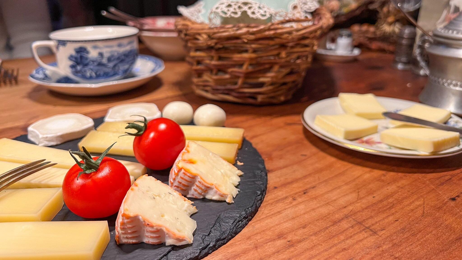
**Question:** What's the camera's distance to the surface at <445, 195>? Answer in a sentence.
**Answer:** The estimated depth of the surface at <445, 195> from the camera is 33.1 cm.

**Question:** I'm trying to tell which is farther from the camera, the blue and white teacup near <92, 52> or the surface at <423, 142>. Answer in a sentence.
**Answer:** Out of the blue and white teacup near <92, 52> and the surface at <423, 142>, the one further from the camera is the blue and white teacup near <92, 52>.

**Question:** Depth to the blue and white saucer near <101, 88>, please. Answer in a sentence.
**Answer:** From the viewpoint of this photo, the blue and white saucer near <101, 88> is 47.8 cm away.

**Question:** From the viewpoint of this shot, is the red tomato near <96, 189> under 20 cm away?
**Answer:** no

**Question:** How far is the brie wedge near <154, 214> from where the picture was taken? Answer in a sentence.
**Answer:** The range from the camera to the brie wedge near <154, 214> is 28.4 cm.

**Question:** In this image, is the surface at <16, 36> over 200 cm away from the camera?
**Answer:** no

